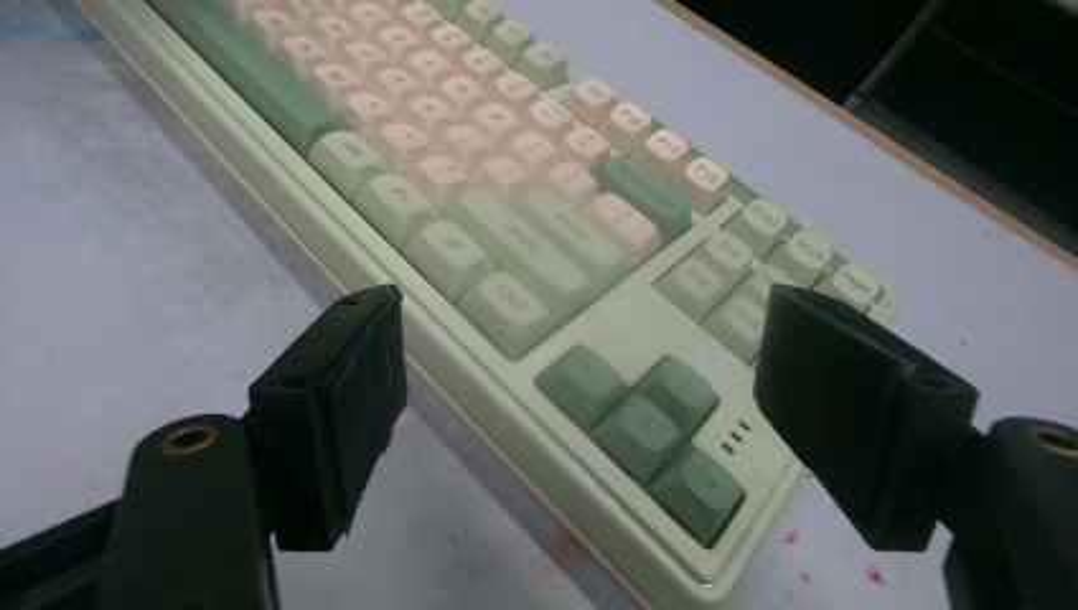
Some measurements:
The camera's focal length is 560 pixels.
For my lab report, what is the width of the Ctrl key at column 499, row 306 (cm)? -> It's about 2.2 cm across.
